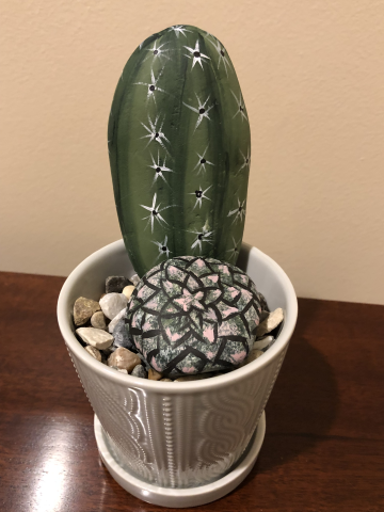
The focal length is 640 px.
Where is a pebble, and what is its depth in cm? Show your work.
Position in the image: (95, 337)
Endpoints: (76, 330), (111, 342)
Size in pixels = sqrt((111 - 76)**2 + (342 - 330)**2) = 37 px
Actual size ~ 2.0 cm
Distance = focal length * actual size / size in pixels = 640 * 2.0 / 37 = 34.6 cm
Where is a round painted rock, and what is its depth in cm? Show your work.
Position in the image: (194, 316)
Endpoints: (129, 324), (260, 307)
Size in pixels = sqrt((260 - 129)**2 + (324 - 307)**2) = 132 px
Actual size ~ 6.6 cm
Distance = focal length * actual size / size in pixels = 640 * 6.6 / 132 = 32.0 cm
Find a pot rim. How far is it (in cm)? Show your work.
Position in the image: (174, 385)
Endpoints: (59, 325), (289, 338)
Size in pixels = sqrt((289 - 59)**2 + (338 - 325)**2) = 230 px
Actual size ~ 11.1 cm
Distance = focal length * actual size / size in pixels = 640 * 11.1 / 230 = 30.9 cm
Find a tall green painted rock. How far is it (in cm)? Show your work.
Position in the image: (180, 149)
Endpoints: (178, 26), (180, 254)
Size in pixels = sqrt((180 - 178)**2 + (254 - 26)**2) = 228 px
Actual size ~ 11.8 cm
Distance = focal length * actual size / size in pixels = 640 * 11.8 / 228 = 33.1 cm
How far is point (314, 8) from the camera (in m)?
0.438
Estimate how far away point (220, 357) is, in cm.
30.6
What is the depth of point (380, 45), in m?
0.449
